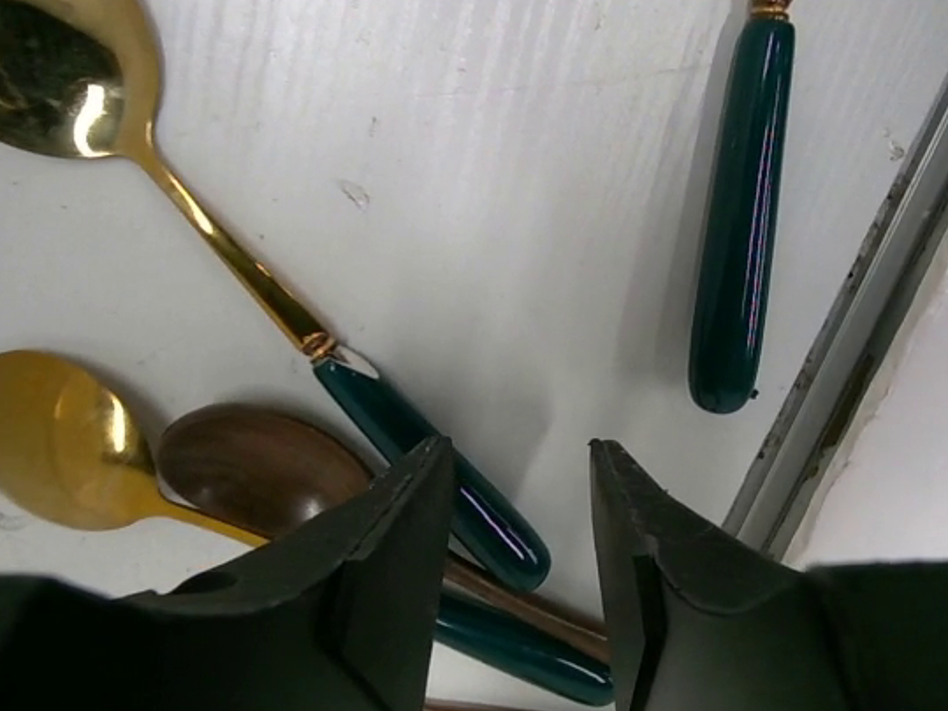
How much jaw opening does the green handle at (x=732, y=298) require in centimetres? Answer: 1.3 cm.
How long does the green handle at (x=732, y=298) measure from end to end in centimetres? Answer: 8.2 cm.
